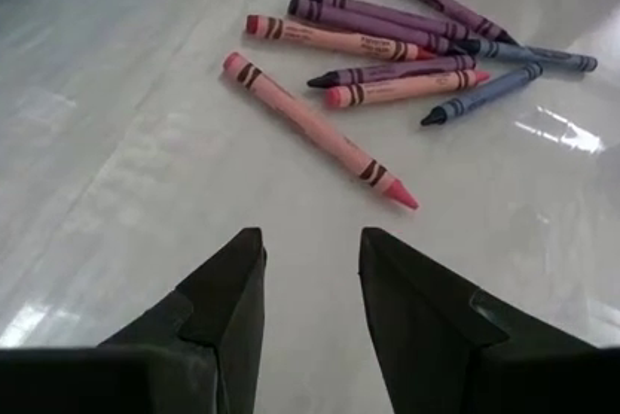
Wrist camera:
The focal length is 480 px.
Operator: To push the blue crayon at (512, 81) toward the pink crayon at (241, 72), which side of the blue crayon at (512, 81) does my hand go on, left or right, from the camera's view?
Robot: right
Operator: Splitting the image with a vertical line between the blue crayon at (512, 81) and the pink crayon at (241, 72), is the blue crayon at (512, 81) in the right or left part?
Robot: right
